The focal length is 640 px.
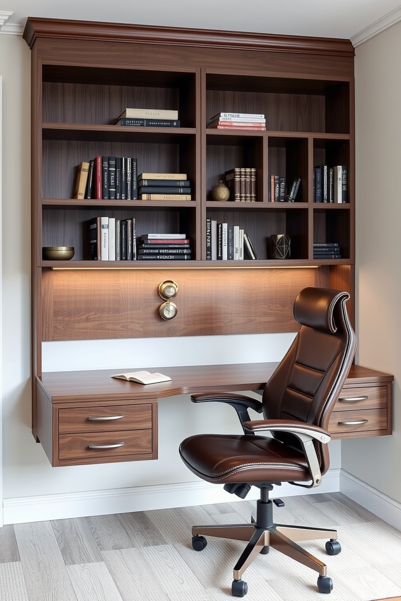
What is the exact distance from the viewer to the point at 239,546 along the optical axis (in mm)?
3061

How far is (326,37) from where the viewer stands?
348 cm

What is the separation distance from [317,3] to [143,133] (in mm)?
1042

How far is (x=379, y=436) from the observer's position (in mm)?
3408

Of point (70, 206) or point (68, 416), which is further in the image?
point (70, 206)

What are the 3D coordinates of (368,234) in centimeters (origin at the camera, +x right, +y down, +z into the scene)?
(92, -36, 351)

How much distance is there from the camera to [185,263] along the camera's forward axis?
3.35 metres

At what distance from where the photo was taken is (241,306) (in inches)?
146

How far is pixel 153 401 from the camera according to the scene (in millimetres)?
2859

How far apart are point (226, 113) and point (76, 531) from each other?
233 centimetres

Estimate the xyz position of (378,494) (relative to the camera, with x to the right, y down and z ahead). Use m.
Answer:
(0.96, 1.04, 3.46)

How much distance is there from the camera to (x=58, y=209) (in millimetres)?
3402

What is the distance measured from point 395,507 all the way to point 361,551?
393mm

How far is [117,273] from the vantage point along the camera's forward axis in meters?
3.51

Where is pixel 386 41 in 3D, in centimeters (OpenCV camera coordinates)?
(95, -133, 329)

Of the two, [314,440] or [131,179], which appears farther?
[131,179]

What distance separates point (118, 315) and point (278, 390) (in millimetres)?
1006

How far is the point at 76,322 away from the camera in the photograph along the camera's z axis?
11.3 ft

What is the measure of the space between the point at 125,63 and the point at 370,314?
186cm

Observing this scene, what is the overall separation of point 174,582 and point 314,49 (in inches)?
109
